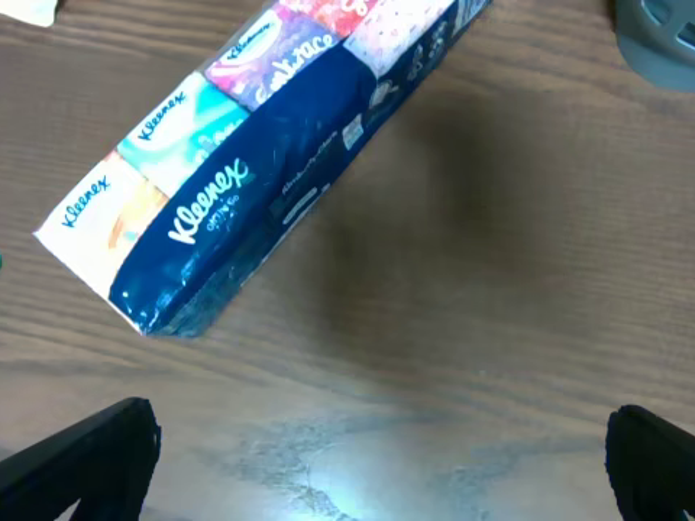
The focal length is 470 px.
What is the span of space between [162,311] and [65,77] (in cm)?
18.8

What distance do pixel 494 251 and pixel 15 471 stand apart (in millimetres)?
228

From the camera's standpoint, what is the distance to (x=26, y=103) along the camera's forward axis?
0.987 feet

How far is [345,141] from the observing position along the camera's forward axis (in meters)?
0.248

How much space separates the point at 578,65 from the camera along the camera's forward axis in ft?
0.894

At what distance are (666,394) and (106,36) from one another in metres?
0.388

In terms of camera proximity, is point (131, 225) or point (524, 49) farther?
point (524, 49)

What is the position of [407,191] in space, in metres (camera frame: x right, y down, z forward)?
(0.035, -0.039, 0.266)

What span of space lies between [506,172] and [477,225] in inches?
1.40

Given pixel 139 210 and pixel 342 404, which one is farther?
pixel 342 404

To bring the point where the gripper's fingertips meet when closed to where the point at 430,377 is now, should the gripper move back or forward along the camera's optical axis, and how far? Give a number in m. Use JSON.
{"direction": "forward", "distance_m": 0.148}

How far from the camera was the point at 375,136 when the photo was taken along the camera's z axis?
0.274m

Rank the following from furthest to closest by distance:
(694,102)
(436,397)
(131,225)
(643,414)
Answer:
(694,102) > (436,397) > (131,225) > (643,414)

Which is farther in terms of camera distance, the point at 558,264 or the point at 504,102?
the point at 504,102

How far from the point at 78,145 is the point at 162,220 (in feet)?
0.399

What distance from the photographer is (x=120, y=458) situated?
0.283ft

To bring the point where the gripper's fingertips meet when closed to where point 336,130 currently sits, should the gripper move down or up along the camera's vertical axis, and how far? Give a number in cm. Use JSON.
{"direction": "up", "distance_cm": 9.7}

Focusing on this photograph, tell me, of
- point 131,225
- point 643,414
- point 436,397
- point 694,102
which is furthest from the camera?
point 694,102

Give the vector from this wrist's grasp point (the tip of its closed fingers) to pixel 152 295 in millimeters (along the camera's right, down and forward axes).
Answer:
(-90, -18, 116)

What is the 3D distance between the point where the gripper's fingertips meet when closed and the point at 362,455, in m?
0.157

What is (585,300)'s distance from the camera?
0.798 ft

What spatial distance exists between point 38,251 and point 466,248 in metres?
0.243

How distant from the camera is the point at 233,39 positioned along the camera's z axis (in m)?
0.228

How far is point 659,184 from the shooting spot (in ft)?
0.829

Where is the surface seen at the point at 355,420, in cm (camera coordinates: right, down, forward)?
(0.5, 8.2, 24.2)

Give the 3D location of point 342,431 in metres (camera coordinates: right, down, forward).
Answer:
(-0.002, 0.088, 0.242)

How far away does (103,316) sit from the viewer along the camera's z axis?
26.7cm
